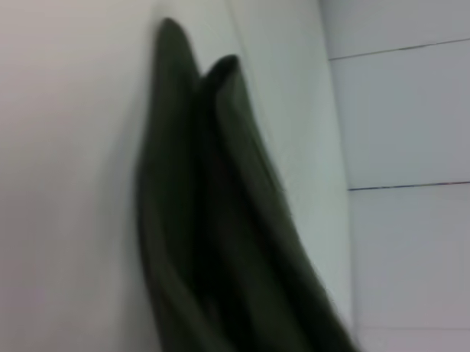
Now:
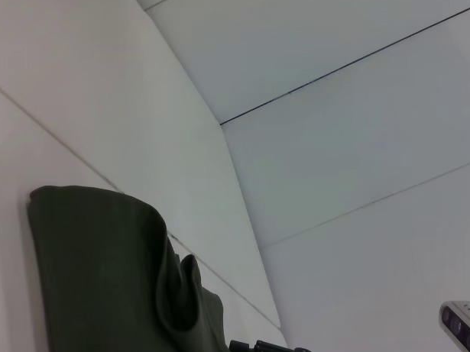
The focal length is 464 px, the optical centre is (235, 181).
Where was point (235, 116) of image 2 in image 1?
[367, 187]
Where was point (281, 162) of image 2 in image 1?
[401, 248]
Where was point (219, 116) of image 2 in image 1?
[351, 181]
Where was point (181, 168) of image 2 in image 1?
[322, 210]
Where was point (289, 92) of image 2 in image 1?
[432, 184]
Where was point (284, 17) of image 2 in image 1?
[460, 109]
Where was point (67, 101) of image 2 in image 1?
[278, 104]
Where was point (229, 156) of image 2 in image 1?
[348, 223]
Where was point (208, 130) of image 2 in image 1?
[341, 189]
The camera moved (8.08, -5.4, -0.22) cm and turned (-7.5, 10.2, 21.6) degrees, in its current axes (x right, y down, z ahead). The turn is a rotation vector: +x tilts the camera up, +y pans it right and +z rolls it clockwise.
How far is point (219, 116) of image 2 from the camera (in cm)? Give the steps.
In image 1: (351, 181)
Lens distortion: small
Corrected for the turn = (351, 181) rotated by (7.5, -10.2, -21.6) degrees = (250, 95)
Parallax in x = 250 - 219 = 31 px
Pixels from centre = 250 - 235 = 15 px
Depth = (focal length × move right - pixels from centre × move ahead) / parallax = (464 × 8.08 - 15 × (-0.22)) / 31 = (3749.12 - (-3.3)) / 31 = 3752.42 / 31 = 121.0 cm
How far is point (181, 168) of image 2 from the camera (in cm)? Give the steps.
In image 1: (322, 210)
Lens distortion: small
Corrected for the turn = (322, 210) rotated by (7.5, -10.2, -21.6) degrees = (234, 132)
Parallax in x = 234 - 181 = 53 px
Pixels from centre = 234 - 235 = -1 px
Depth = (focal length × move right - pixels from centre × move ahead) / parallax = (464 × 8.08 - (-1) × (-0.22)) / 53 = (3749.12 - 0.22) / 53 = 3748.9 / 53 = 70.7 cm
